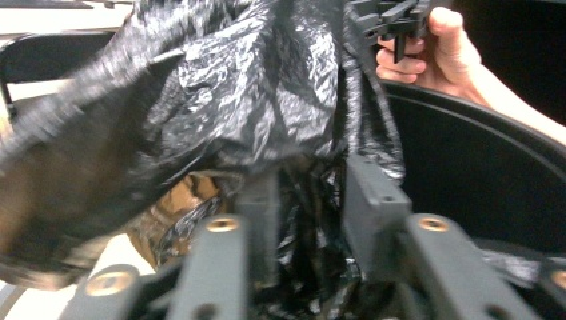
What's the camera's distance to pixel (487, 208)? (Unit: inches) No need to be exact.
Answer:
10 inches.
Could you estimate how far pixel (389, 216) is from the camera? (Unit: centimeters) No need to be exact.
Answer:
8 centimeters.
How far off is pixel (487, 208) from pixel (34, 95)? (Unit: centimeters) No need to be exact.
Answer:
169 centimeters.
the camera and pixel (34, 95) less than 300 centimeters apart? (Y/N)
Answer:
Y.
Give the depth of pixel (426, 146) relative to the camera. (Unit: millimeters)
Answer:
294 millimeters.
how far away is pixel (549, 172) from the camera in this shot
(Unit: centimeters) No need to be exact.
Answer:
22 centimeters.
